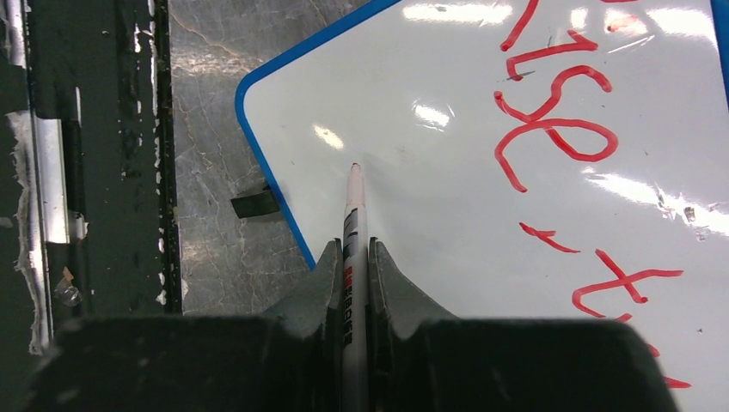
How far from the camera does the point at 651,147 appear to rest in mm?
147

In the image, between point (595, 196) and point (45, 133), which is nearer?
point (595, 196)

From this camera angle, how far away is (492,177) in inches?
6.82

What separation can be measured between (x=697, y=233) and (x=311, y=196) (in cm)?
17.9

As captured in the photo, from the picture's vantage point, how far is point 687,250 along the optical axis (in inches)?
6.13

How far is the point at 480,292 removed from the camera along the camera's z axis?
0.648ft

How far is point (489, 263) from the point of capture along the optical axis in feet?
0.62

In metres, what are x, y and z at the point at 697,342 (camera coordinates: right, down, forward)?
(0.153, 0.061, 0.168)

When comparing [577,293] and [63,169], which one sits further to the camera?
[63,169]

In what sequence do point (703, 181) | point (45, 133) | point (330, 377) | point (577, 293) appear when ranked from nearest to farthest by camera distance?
point (330, 377)
point (703, 181)
point (577, 293)
point (45, 133)

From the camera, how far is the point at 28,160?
199 millimetres

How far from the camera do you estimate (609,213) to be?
161 millimetres

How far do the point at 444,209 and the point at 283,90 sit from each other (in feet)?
0.34

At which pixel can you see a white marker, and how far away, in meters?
[352,202], 0.164 meters

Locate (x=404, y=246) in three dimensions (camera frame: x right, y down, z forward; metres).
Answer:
(0.023, 0.022, 0.204)

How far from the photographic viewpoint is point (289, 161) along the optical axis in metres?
0.21

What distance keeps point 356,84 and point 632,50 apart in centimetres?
11.2

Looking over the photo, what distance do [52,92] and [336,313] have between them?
21.4cm
